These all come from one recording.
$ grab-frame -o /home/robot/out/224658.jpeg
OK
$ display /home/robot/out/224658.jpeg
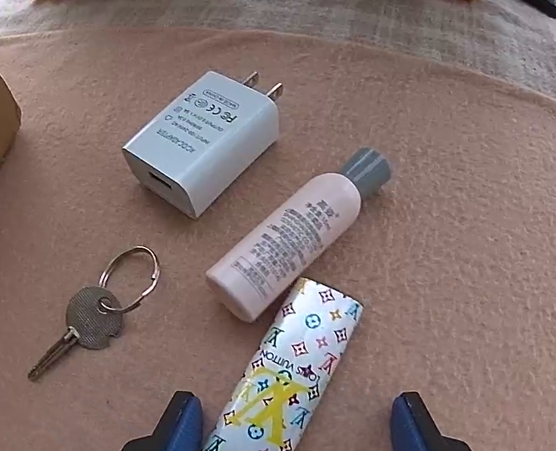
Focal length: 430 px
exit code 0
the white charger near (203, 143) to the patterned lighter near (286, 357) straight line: 74 mm
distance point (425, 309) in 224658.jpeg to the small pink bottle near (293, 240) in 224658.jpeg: 49 mm
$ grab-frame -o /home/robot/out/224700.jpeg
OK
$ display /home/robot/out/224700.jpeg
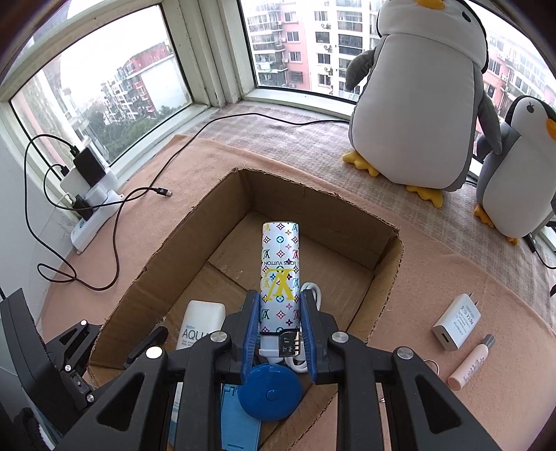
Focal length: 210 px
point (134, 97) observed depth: 298 mm
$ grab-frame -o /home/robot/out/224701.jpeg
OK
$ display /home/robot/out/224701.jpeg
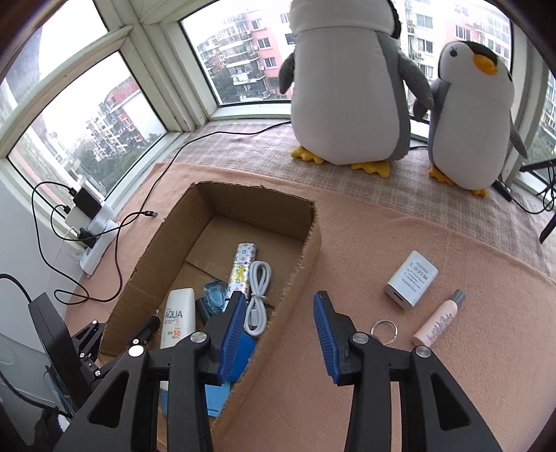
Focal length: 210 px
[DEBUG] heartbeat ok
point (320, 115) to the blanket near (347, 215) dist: 133 mm
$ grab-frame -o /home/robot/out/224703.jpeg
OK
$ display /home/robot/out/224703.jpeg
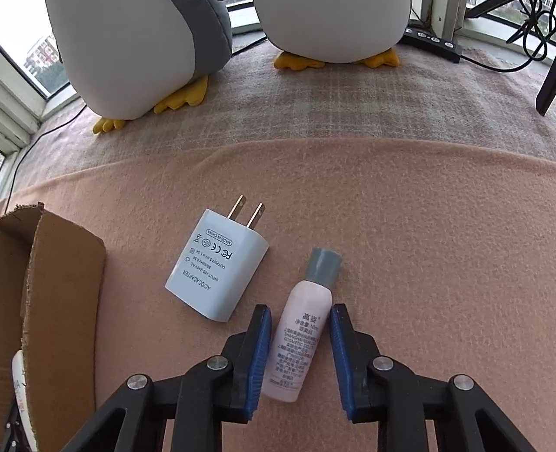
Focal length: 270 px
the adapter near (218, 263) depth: 123 mm
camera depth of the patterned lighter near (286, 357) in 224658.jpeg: 112 mm
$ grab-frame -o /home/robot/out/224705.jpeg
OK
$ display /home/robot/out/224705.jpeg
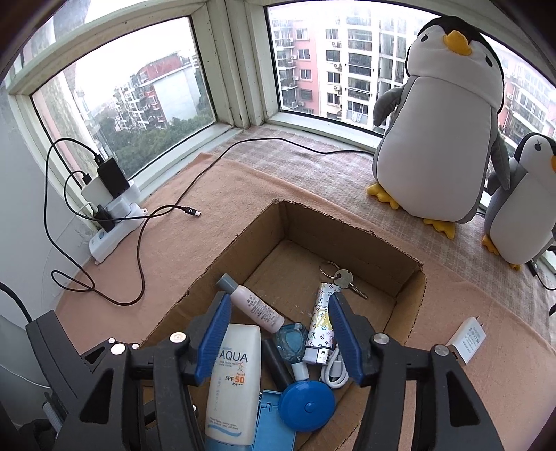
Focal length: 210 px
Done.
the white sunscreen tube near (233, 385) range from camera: 145 mm
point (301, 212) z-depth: 218 mm
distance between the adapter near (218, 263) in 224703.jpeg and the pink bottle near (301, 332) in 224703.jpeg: 49 mm
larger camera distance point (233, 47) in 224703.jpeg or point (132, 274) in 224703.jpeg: point (233, 47) in 224703.jpeg
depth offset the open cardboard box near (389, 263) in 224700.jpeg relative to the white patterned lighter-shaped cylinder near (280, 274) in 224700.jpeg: 32 mm
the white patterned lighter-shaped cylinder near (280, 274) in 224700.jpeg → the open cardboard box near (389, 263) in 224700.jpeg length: 90 mm
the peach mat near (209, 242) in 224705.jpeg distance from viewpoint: 280 mm
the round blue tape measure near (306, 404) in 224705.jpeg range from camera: 138 mm
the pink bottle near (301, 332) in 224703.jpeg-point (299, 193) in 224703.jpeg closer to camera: the pink bottle near (301, 332) in 224703.jpeg
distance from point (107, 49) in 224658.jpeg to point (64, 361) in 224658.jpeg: 166 mm
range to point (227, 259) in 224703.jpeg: 123 mm
